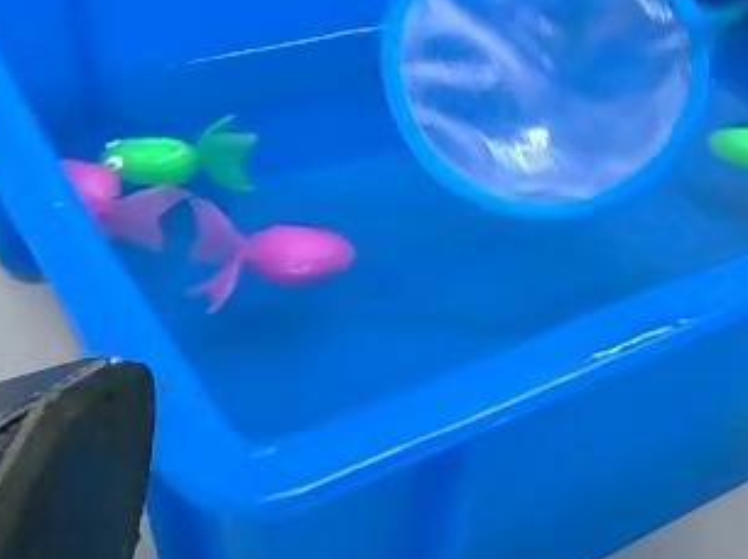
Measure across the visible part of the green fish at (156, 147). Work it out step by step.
True size ≈ 3.5 cm
Edge pixels: (107, 144), (247, 154)
Apparent size = √((247 − 107)² + (154 − 144)²) = 140 px
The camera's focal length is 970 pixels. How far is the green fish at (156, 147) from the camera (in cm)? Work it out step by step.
Depth = focal length × true size ÷ apparent size = 970 × 3.5 ÷ 140 = 24.2 cm
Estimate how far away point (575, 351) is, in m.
0.135
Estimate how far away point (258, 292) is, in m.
0.230
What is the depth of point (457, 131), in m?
0.224
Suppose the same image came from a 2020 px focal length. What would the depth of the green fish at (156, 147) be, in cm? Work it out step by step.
Depth = focal length × true size ÷ apparent size = 2020 × 3.5 ÷ 140 = 50.5 cm
